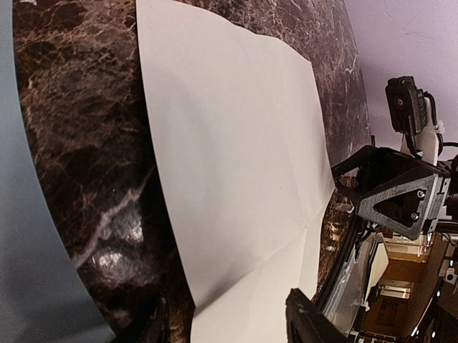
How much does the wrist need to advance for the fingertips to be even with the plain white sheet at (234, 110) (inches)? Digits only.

2.4

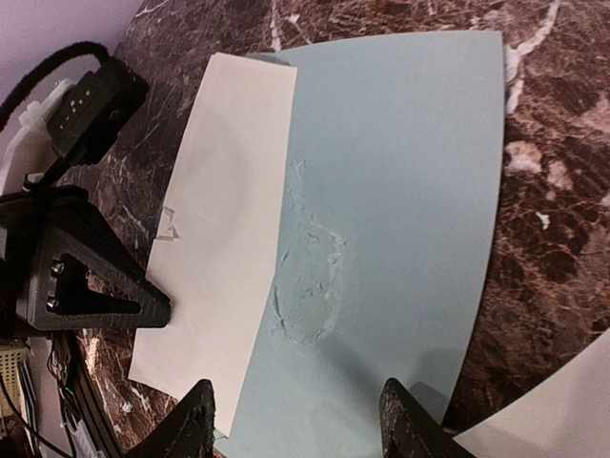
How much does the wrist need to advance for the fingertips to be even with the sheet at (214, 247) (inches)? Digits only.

3.1

